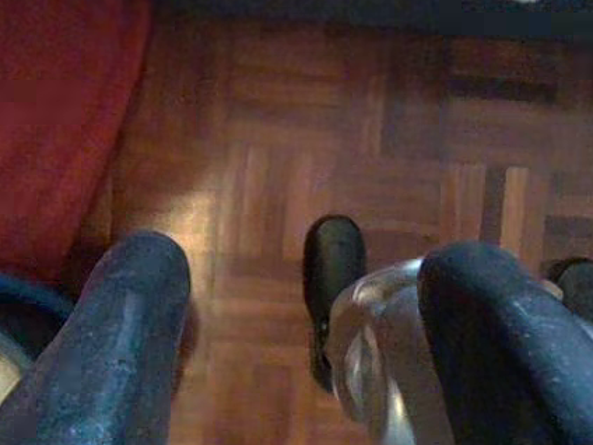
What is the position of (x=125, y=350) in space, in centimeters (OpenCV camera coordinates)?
(-2.0, 1.5, 6.3)

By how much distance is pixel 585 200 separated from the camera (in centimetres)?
67.2

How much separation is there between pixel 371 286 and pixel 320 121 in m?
0.352

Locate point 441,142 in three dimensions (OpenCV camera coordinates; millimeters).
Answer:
(165, -92, 660)

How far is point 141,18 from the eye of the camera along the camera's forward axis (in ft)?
1.886

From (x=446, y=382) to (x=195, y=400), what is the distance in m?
0.616

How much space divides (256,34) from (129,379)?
0.631 m

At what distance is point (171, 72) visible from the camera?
2.112ft

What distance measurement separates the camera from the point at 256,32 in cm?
64.6

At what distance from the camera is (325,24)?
2.129 feet

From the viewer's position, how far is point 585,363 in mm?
65

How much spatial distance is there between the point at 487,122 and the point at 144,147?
0.397 m

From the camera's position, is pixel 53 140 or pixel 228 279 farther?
pixel 228 279

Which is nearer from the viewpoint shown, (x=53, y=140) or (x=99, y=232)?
(x=53, y=140)

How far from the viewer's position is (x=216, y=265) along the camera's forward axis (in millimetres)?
657

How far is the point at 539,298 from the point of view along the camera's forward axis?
76 mm
